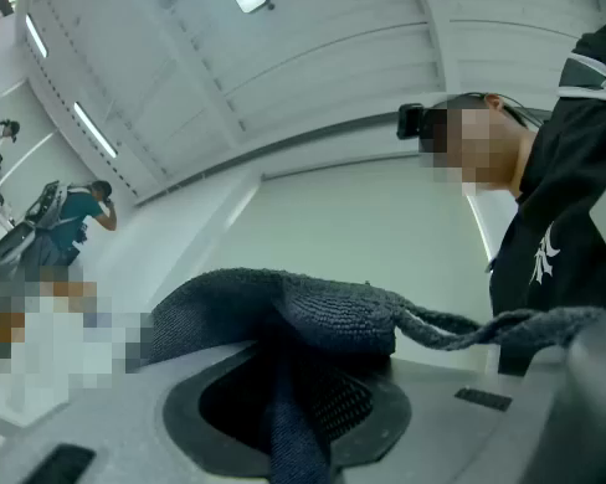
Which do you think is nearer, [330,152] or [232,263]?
[232,263]

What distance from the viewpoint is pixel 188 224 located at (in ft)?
4.60

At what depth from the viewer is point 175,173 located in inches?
104.93

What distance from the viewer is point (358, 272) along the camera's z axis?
790 millimetres

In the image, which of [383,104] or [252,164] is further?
[252,164]

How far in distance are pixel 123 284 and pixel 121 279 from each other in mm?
168

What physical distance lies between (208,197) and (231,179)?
310mm

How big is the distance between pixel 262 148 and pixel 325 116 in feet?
2.44

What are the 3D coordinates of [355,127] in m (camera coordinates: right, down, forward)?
(0.452, -0.937, 1.405)

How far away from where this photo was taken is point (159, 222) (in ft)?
5.94

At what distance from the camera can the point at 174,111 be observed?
1.76 meters

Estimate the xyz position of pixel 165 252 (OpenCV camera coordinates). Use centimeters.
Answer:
(-102.9, 7.8, 118.8)

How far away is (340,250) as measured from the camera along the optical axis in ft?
2.97

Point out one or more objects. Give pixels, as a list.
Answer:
- dark cloth (283, 314)

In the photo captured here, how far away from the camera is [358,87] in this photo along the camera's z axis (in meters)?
1.28

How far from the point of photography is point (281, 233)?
114.8 centimetres

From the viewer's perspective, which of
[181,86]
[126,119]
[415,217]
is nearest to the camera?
[415,217]

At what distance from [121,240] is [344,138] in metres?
3.47
